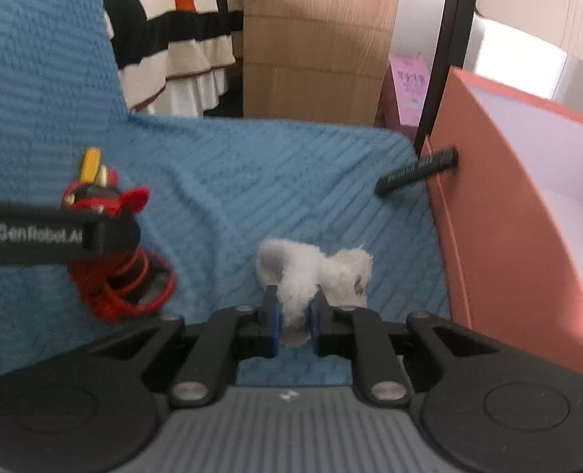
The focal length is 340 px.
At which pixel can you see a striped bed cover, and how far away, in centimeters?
(176, 8), 56.6 centimeters

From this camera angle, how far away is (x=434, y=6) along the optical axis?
3.293 feet

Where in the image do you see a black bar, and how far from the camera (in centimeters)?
(416, 170), 30.9 centimeters

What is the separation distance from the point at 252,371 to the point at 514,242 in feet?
0.682

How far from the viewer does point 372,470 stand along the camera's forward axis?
0.135ft

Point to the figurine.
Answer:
[120, 282]

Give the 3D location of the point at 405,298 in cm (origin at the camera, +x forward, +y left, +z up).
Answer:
(28.5, -10.1, -5.6)

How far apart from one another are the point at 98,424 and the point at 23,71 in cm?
34.3

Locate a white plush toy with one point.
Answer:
[317, 268]

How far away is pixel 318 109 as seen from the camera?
98.4 centimetres

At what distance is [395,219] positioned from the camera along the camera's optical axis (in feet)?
1.151

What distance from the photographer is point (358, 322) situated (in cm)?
9.0

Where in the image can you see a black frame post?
[444,36]

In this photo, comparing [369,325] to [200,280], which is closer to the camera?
[369,325]

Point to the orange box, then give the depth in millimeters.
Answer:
(513, 204), 198 millimeters

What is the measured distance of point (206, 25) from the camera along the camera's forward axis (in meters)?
0.704

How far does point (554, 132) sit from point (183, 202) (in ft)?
1.478

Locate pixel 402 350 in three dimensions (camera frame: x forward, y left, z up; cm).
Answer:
(8.4, -3.0, -3.1)

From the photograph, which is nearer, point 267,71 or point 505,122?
point 505,122

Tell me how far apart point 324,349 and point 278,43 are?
94.0 centimetres

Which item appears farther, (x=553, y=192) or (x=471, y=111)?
(x=553, y=192)

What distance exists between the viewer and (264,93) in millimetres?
965

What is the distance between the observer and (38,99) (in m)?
0.251
